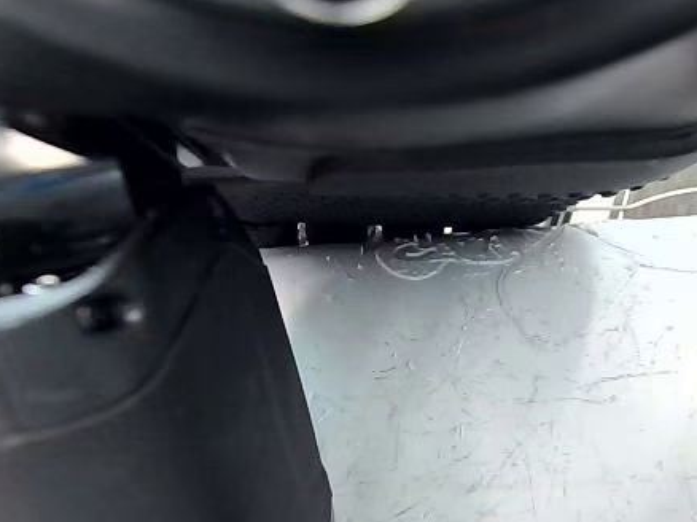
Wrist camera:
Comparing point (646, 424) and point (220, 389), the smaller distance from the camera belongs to point (220, 389).
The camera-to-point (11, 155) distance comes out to five centimetres.
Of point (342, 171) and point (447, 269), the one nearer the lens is point (342, 171).
